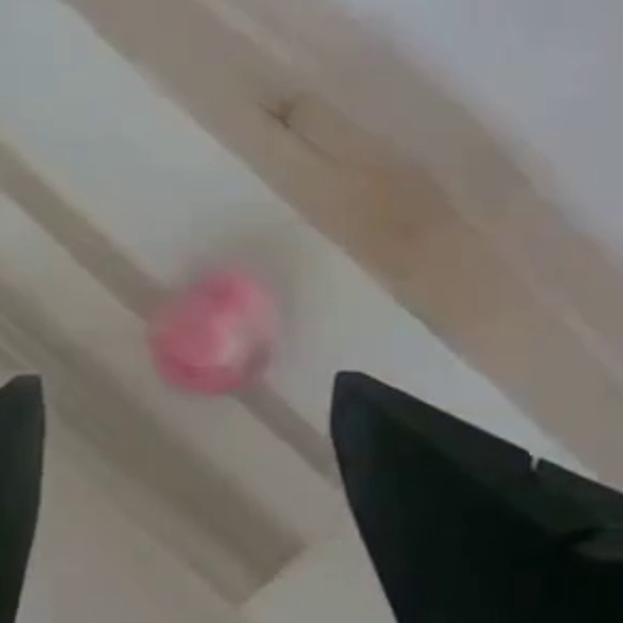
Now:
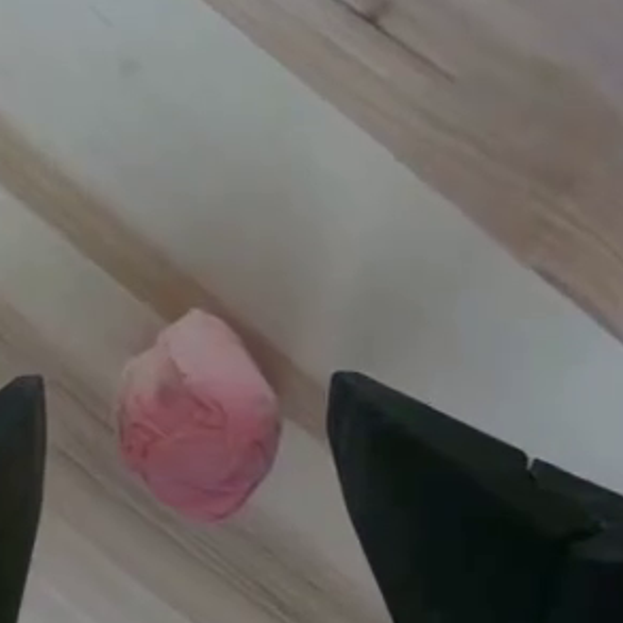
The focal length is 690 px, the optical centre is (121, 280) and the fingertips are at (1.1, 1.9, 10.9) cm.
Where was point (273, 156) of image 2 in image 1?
[215, 206]
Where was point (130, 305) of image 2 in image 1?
[119, 311]
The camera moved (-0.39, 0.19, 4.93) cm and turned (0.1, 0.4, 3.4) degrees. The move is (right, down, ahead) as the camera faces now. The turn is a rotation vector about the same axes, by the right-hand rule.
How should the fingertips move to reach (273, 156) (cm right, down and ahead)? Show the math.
In image 1: (215, 206)
Lens distortion: small
Corrected for the turn = (215, 206) rotated by (-0.1, -0.4, -3.4) degrees = (206, 202)
Disparity in x = 206 - 273 = -67 px
Pixels from centre = 206 - 121 = 85 px
Depth = (focal length * move right - pixels from centre * move ahead) / disparity = (690 * (-0.39) - 85 * 4.93) / (-67) = (-269.1 - 419.05) / (-67) = -688.15 / (-67) = 10.3 cm
Right of the camera = (x - centre x) * depth / focal length = (273 - 121) * 10.3 / 690 = 2.3 cm
Down from the camera = (y - centre y) * depth / focal length = (156 - 280) * 10.3 / 690 = -1.9 cm
Offset = (right, down, depth) - fingertips = (2.3, -1.9, 10.3) - (1.1, 1.9, 10.9) = (1.2, -3.8, -0.6) cm
Would the fingertips close on that exact spot? no
